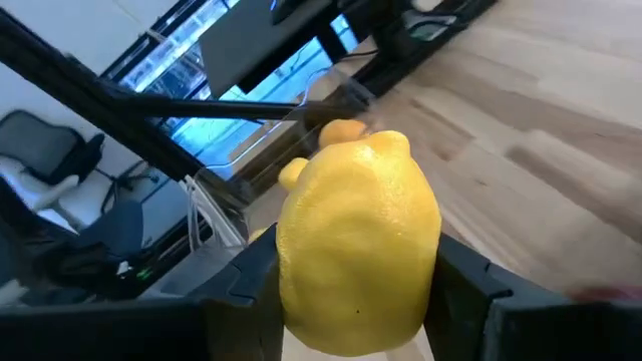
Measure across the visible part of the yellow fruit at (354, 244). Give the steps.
Physical size: about 4.2 cm
Edge pixels: (278, 249), (437, 239)
Size in the image = sqrt((437 - 278)^2 + (249 - 239)^2) = 159 px
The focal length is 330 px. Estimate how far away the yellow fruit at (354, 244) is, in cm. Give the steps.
Distance from the camera = focal length * physical size / size in the image = 330 * 4.2 / 159 = 8.7 cm
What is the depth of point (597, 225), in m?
0.26
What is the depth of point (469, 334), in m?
0.07
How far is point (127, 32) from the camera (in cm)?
249.0
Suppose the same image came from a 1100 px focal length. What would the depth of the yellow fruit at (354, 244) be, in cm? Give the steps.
Distance from the camera = focal length * physical size / size in the image = 1100 * 4.2 / 159 = 29.1 cm
